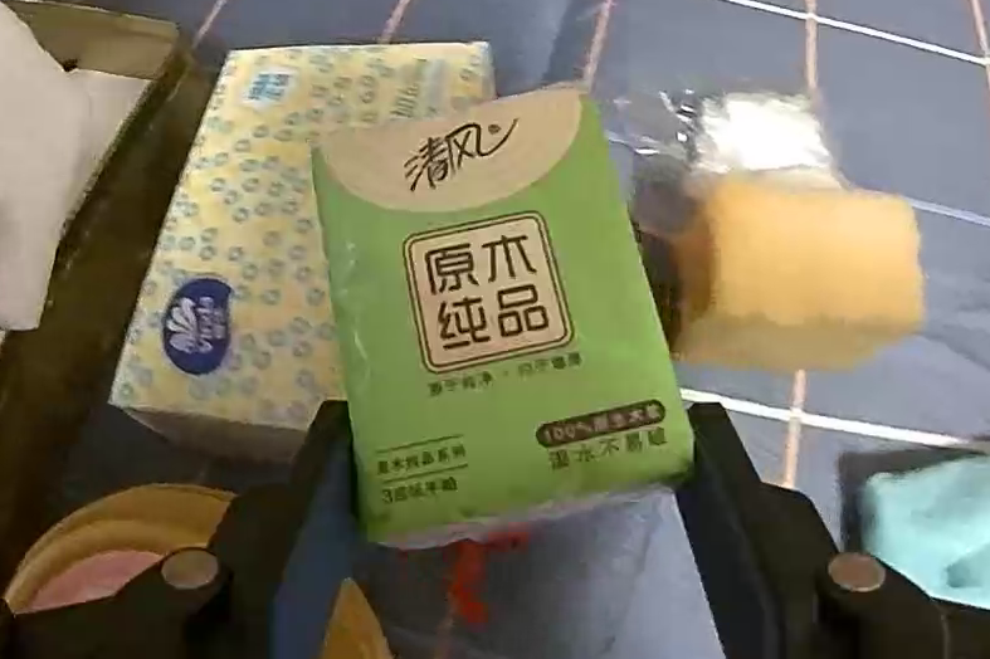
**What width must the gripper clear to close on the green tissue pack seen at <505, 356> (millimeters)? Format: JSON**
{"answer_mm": 47}

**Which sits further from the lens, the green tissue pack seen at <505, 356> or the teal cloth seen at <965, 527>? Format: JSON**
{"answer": "teal cloth"}

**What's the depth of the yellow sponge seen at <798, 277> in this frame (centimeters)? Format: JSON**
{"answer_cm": 19.2}

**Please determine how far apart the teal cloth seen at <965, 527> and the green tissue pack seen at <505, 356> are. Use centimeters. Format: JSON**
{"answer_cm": 17.0}

